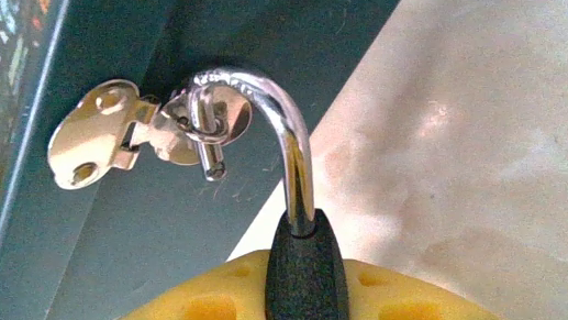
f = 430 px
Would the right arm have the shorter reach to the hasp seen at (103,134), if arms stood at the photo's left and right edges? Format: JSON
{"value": "no"}

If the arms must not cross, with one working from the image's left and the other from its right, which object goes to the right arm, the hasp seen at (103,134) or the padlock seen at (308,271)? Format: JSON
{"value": "the padlock"}

